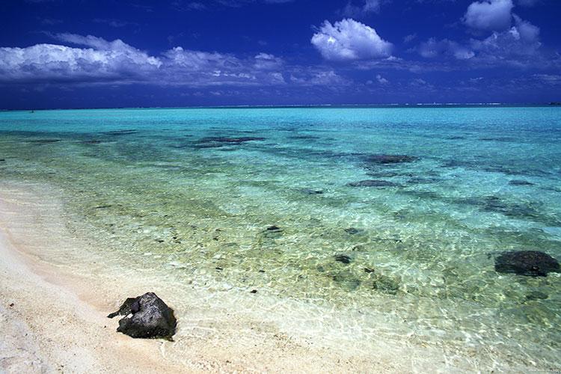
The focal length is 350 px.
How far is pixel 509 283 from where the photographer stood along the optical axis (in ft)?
19.6

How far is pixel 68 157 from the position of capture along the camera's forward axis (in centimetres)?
1931

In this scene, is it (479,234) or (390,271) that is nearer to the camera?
(390,271)

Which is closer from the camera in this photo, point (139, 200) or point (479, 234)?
point (479, 234)

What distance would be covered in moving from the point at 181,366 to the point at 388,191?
30.7 feet

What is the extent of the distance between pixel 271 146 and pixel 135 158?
9310mm

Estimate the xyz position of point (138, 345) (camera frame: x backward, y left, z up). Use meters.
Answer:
(-4.12, 1.69, -1.88)

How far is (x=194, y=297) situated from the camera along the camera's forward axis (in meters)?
5.41

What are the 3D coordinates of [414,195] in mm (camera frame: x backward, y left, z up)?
(-11297, -4347, -280)

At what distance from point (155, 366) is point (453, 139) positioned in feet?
95.9

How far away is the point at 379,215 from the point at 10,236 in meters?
8.63

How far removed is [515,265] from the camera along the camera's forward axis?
653 centimetres

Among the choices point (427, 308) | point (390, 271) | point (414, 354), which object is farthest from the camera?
point (390, 271)

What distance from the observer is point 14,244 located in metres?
6.98

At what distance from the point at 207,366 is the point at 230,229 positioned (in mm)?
4594

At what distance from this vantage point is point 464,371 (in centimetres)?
402

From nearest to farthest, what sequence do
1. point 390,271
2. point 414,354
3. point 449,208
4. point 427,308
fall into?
point 414,354 < point 427,308 < point 390,271 < point 449,208

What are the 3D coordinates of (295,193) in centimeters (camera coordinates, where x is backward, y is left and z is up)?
(-1161, -49, -21)

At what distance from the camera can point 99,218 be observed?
892 centimetres

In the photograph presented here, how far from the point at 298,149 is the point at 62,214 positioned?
1557 cm

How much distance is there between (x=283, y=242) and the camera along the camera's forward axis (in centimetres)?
764

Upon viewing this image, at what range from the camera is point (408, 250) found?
7246 millimetres
